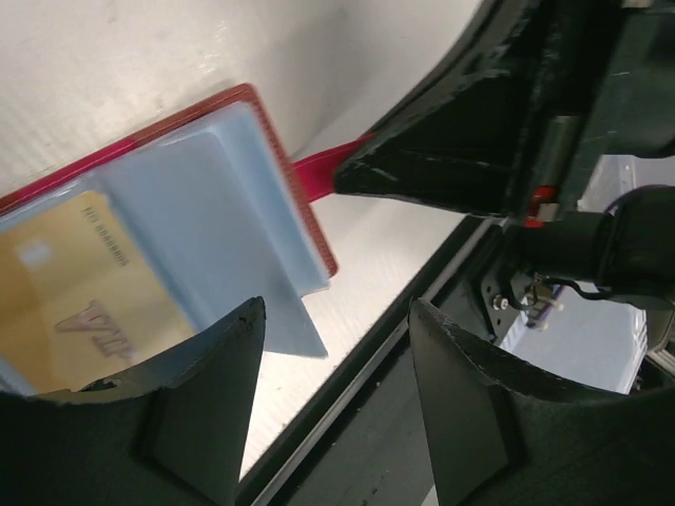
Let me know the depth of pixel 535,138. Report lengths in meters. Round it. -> about 0.15 meters
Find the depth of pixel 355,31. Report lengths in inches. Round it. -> about 9 inches
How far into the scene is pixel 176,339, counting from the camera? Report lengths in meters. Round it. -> about 0.17 meters
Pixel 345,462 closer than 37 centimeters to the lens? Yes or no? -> yes
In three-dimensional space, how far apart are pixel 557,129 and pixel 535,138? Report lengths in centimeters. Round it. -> about 1 centimeter
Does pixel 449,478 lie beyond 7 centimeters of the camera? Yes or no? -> yes
